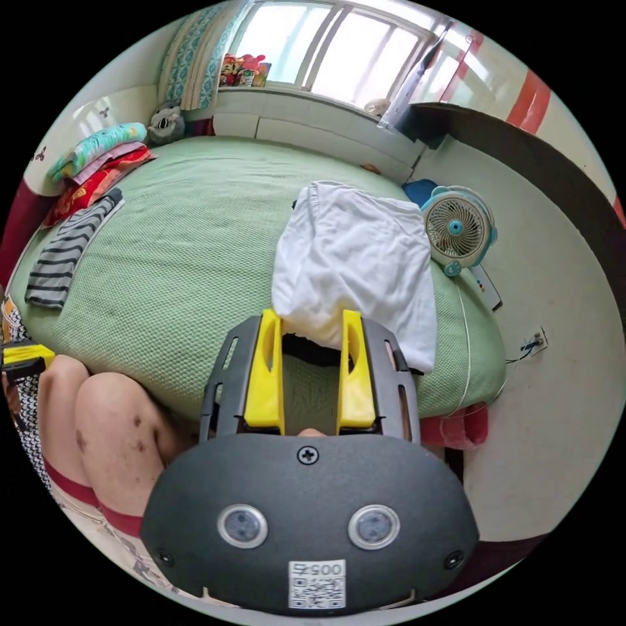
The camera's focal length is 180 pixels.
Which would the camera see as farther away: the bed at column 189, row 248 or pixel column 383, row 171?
pixel column 383, row 171

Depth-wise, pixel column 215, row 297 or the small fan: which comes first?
pixel column 215, row 297

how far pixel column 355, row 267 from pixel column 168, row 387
30.0 centimetres

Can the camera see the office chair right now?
no

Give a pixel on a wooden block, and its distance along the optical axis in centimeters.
no wooden block in this image

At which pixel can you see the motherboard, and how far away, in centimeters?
no motherboard in this image

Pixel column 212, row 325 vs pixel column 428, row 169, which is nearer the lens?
pixel column 212, row 325

